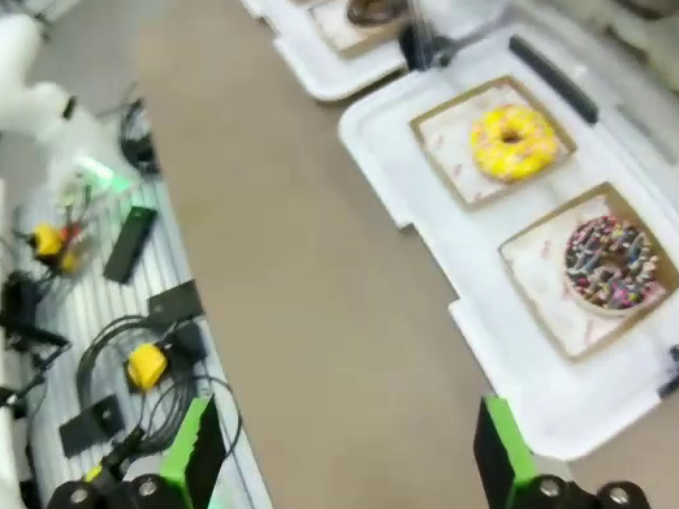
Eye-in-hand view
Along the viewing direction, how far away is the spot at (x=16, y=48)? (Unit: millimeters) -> around 620 millimeters
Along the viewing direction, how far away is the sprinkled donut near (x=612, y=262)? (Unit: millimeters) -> around 380 millimeters
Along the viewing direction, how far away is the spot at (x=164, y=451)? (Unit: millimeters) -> around 624 millimeters
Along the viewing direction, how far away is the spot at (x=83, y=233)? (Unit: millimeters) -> around 867 millimeters
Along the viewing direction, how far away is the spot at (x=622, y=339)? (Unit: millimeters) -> around 369 millimeters
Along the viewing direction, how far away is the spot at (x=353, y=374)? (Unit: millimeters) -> around 452 millimeters
